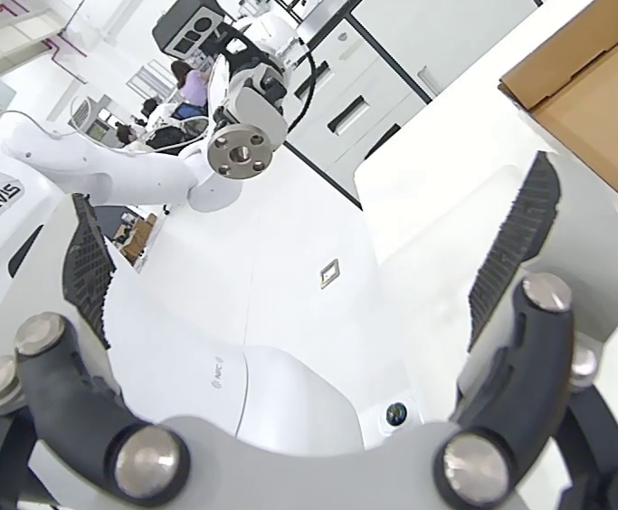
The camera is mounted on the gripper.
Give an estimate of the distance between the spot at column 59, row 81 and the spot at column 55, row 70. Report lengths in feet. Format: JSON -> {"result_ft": 0.5}
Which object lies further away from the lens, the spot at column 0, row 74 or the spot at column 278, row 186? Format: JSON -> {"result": "spot at column 0, row 74"}
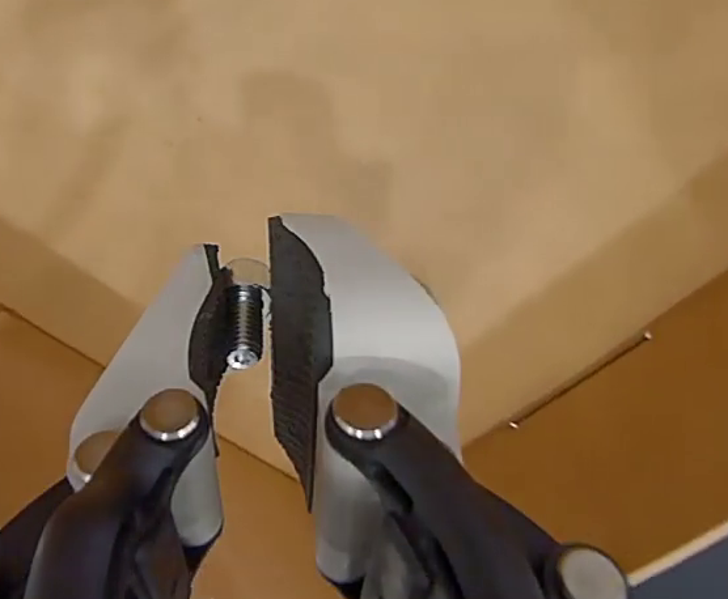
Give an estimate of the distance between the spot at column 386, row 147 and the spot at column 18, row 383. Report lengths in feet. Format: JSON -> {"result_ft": 0.4}
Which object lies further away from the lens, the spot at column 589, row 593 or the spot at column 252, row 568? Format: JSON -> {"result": "spot at column 252, row 568"}
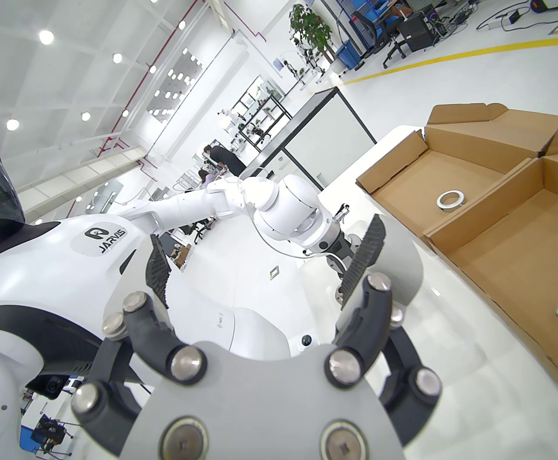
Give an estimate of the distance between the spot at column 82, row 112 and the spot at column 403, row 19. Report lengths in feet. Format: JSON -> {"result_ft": 20.4}
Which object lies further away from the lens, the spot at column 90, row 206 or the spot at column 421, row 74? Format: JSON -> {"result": "spot at column 90, row 206"}
